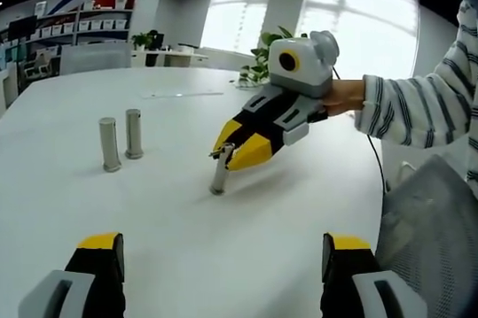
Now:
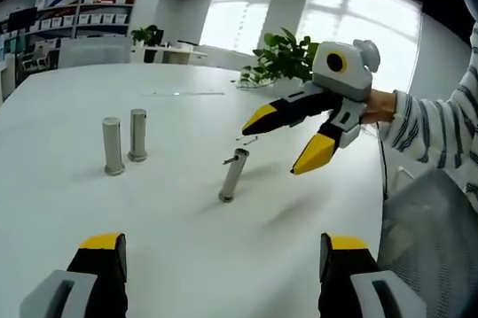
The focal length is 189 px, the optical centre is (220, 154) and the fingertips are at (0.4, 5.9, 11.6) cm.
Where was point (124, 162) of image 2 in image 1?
[120, 159]
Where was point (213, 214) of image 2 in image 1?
[207, 209]
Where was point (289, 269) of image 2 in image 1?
[291, 268]
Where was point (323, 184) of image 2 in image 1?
[320, 180]
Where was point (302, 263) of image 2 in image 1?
[306, 261]
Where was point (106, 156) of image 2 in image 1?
[104, 154]
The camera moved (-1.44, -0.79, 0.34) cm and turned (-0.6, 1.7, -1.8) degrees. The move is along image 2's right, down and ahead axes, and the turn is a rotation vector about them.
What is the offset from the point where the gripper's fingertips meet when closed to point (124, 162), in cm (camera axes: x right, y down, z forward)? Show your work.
In image 1: (120, 159)
Lens distortion: noticeable, but triangulation still works here
Corrected for the turn = (120, 159) rotated by (0.6, -1.7, 1.8) degrees = (113, 154)
Shift in x = 113 - 124 = -11 px
Pixels from centre = 113 - 220 = -107 px
Depth = (focal length * move right - pixels from centre * move ahead) / shift = (189 * (-1.44) - (-107) * 0.34) / (-11) = (-272.16 - (-36.38)) / (-11) = -235.78 / (-11) = 21.4 cm
Right of the camera: about -12.0 cm
Down from the camera: about 1.0 cm
Offset = (right, down, depth) - fingertips = (-12.0, 1.0, 21.4) - (0.4, 5.9, 11.6) = (-12.4, -4.9, 9.8) cm
Between the fingers? no
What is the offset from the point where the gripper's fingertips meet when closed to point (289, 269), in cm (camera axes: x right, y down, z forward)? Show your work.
In image 1: (291, 268)
Lens distortion: too large to triangulate
Estimated depth: about 14.6 cm
Right of the camera: about 6.6 cm
Down from the camera: about 11.0 cm
Offset = (right, down, depth) - fingertips = (6.6, 11.0, 14.6) - (0.4, 5.9, 11.6) = (6.2, 5.1, 3.0) cm
Between the fingers? no
